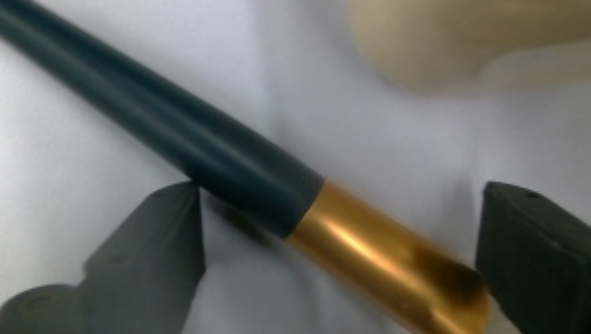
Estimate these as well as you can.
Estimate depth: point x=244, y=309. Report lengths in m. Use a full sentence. Seen from the camera, point x=244, y=309 lies at a depth of 0.105m.
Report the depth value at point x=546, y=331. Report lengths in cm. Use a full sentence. The z-distance from the camera to point x=546, y=331 is 6.8cm.
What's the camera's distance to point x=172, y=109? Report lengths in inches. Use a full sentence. The camera sees point x=172, y=109 at a depth of 3.6in.
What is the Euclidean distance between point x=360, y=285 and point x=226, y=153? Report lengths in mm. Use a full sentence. In the real scene, point x=360, y=285 and point x=226, y=153 are separated by 39mm, point to point.
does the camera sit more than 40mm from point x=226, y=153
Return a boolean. true
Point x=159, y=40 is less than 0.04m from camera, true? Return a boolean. false
